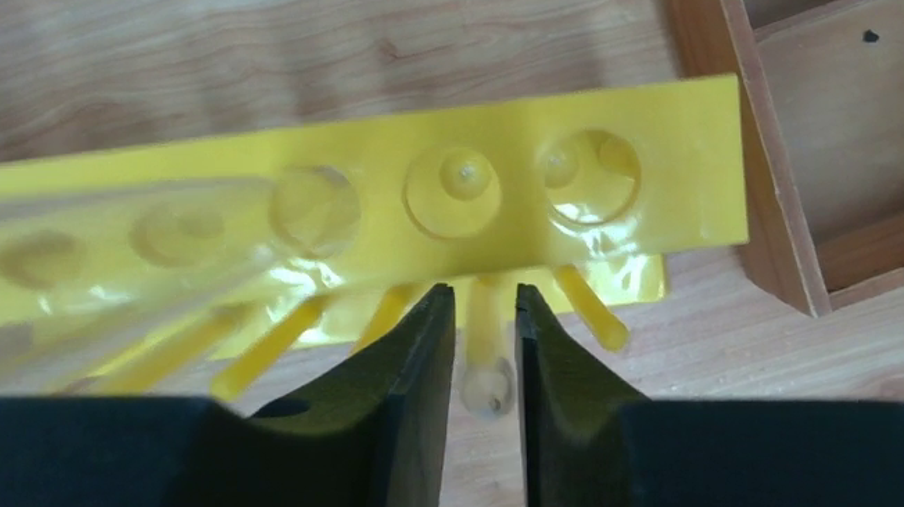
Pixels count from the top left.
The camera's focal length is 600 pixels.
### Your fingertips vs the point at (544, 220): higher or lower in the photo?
lower

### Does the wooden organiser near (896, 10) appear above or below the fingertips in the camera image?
above

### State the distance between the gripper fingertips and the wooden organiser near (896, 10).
18.9 cm

